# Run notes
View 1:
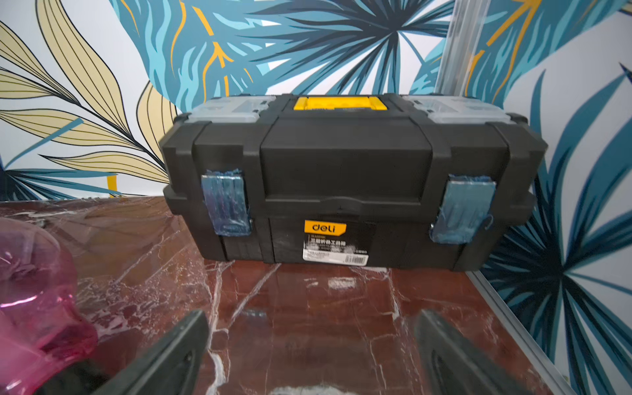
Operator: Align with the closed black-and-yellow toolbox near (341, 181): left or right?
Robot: Looks like right.
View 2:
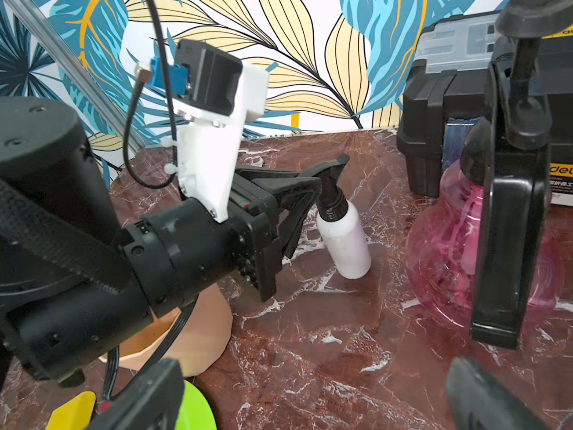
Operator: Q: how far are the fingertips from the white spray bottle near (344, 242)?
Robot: It's 243 millimetres.
